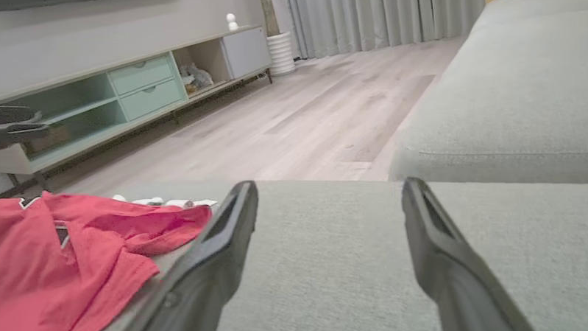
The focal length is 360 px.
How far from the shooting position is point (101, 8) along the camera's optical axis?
7.602 feet

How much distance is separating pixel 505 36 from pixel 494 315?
1.128 m

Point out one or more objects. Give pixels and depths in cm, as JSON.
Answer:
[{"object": "low TV cabinet", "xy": [134, 88], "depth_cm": 214.0}, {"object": "garment", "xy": [45, 266], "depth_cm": 35.4}]

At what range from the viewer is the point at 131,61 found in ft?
6.843

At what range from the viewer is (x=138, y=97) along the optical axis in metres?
2.163

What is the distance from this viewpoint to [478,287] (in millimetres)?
67

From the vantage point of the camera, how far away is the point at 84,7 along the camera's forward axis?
7.322 ft

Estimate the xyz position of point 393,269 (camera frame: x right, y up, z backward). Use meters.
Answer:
(0.069, -0.072, -0.247)

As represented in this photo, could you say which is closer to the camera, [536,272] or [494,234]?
[536,272]

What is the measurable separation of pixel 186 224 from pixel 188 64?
2646 millimetres

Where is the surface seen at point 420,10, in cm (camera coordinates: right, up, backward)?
(116.7, 142.8, -324.2)

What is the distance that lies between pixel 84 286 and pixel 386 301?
0.238 metres

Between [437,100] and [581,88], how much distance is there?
224mm

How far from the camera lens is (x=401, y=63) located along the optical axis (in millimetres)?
2693

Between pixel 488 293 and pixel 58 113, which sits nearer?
pixel 488 293

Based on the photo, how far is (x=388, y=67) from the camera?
2648 millimetres

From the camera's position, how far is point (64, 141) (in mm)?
2055

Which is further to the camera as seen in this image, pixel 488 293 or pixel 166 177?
pixel 166 177
